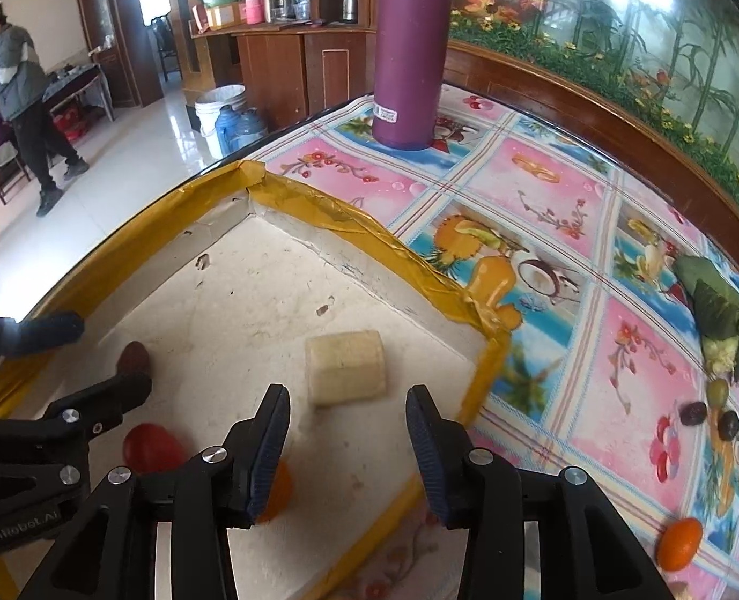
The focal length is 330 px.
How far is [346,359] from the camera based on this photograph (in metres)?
0.130

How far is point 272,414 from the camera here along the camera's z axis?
0.308 ft

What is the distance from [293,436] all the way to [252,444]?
0.064 m

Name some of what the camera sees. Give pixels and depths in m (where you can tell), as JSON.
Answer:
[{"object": "red fruit", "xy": [154, 446], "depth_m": 0.107}, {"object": "tall purple bottle", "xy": [409, 46], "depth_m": 0.212}, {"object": "dark red date", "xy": [133, 357], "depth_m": 0.138}, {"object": "small orange", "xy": [680, 543]}, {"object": "pale beige block", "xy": [346, 367], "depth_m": 0.129}]

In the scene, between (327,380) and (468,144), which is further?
(468,144)

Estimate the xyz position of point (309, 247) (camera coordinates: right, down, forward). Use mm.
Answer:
(-36, -32, 194)

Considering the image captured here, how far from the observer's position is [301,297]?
179 mm

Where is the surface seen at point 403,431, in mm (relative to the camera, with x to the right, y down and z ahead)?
(16, 60, 142)

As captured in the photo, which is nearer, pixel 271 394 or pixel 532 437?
pixel 271 394

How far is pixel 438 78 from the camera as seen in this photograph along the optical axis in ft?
0.787

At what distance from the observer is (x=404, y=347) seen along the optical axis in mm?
166

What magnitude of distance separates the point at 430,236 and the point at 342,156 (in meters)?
0.121

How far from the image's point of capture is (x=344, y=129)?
0.986 ft

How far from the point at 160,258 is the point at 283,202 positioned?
0.273ft

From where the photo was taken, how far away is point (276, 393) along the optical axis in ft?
0.350

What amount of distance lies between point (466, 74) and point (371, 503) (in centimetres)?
119.8

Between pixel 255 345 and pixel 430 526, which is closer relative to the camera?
pixel 430 526

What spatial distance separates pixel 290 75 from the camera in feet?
3.567
